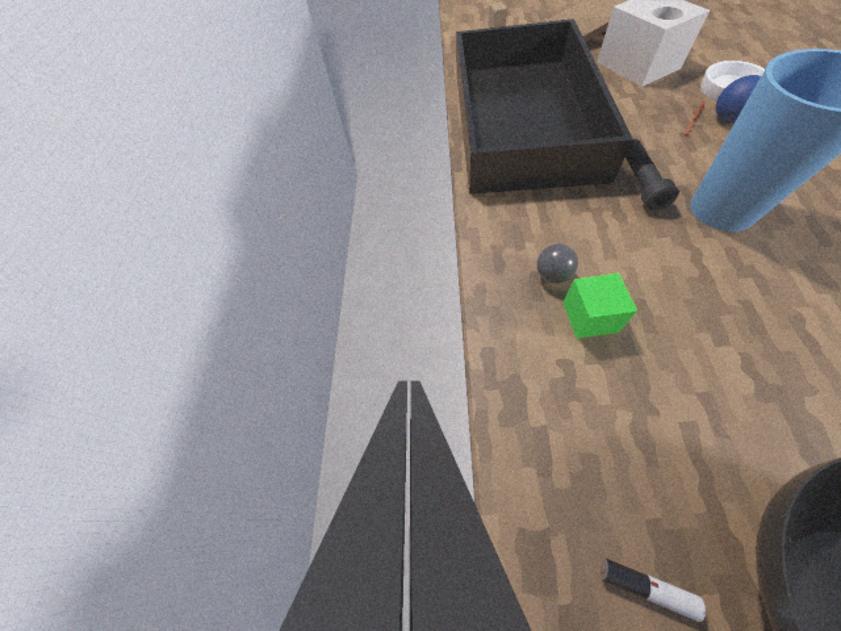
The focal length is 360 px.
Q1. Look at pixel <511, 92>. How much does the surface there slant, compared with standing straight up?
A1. Around 90°.

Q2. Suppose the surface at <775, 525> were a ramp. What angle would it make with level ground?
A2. Around 87°.

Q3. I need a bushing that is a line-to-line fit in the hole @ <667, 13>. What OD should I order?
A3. Around 1.2 inches.

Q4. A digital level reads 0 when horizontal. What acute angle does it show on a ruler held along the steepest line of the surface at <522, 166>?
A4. Around 90°.

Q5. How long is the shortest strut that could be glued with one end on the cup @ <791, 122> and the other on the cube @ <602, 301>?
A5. Around 4.5 inches.

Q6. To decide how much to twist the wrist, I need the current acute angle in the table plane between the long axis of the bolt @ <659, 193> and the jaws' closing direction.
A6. Around 86°.

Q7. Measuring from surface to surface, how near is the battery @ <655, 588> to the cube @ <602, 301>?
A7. Around 5.1 inches.

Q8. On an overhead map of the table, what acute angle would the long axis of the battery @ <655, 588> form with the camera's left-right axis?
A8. Around 21°.

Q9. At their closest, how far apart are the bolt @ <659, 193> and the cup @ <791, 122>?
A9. Around 0.6 inches.

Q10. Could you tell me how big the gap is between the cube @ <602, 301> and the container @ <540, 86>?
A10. Around 4.8 inches.

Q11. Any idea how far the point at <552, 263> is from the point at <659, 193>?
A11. Around 4.7 inches.

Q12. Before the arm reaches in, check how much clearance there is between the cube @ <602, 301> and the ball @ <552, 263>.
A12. Around 0.4 inches.

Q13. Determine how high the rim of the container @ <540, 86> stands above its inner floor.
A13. Around 1.5 inches.

